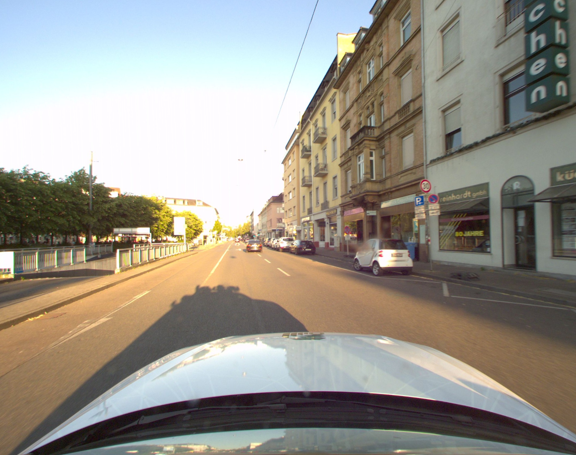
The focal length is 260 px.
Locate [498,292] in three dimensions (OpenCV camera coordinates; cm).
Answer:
(607, 183, 710)

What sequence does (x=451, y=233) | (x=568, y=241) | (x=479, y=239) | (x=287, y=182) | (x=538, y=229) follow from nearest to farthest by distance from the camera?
(x=568, y=241), (x=538, y=229), (x=451, y=233), (x=479, y=239), (x=287, y=182)

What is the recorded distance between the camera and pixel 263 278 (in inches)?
391

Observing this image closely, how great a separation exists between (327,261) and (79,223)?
83.3 ft

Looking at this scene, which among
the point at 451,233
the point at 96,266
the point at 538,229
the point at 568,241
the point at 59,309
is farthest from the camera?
the point at 96,266

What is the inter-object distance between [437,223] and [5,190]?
96.7 feet

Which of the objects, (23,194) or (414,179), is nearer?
(414,179)

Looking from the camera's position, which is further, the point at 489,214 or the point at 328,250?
the point at 328,250

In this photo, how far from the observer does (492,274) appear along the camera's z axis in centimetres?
890

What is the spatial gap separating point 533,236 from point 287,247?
72.2ft

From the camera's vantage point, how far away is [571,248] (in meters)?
7.68

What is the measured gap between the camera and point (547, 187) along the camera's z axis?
26.6 feet

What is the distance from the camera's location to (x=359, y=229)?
2281cm

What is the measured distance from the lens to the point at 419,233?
1398 centimetres

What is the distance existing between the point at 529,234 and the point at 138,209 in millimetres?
39005

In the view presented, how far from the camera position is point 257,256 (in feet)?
72.7

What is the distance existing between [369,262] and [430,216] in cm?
481

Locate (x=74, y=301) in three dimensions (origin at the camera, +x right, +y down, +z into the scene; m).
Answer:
(-5.94, 2.04, 7.47)

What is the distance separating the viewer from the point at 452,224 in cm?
1262

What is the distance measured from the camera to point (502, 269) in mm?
9530

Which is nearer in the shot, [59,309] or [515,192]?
[59,309]

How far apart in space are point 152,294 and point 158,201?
119ft

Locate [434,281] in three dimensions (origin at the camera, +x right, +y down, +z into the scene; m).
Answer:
(5.24, 1.90, 8.94)
